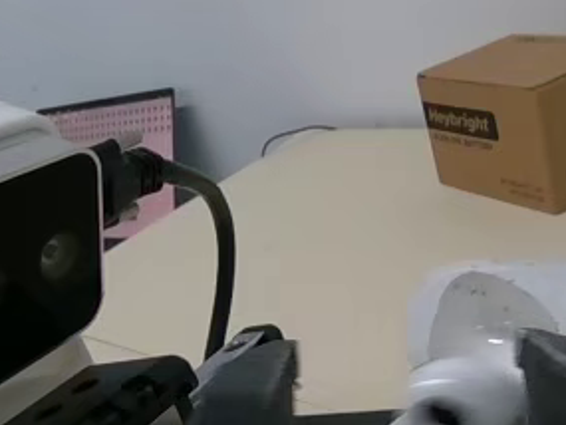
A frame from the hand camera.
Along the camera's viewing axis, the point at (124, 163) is 0.179 metres out.
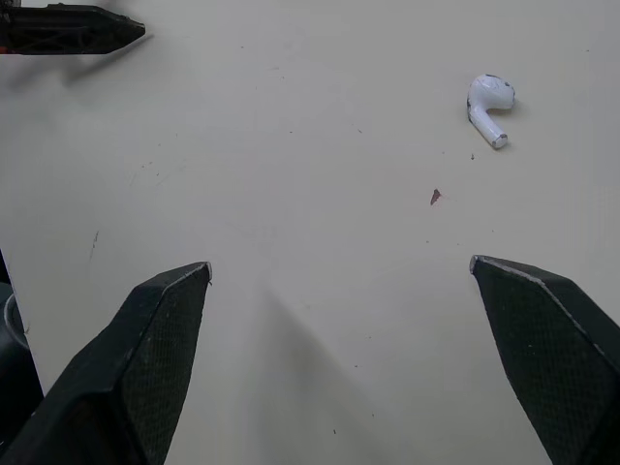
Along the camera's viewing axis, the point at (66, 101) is 0.247 metres out.
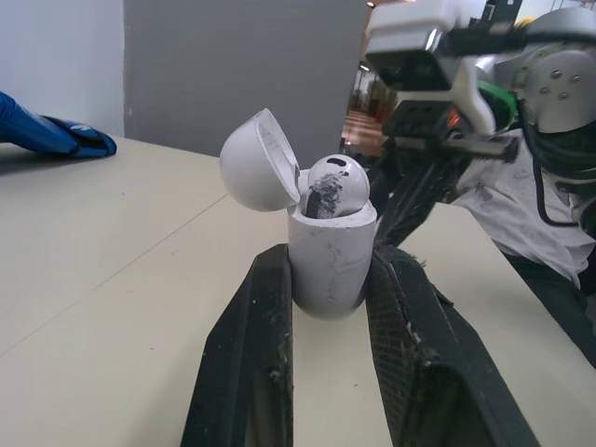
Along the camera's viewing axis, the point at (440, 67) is 0.161 metres out.
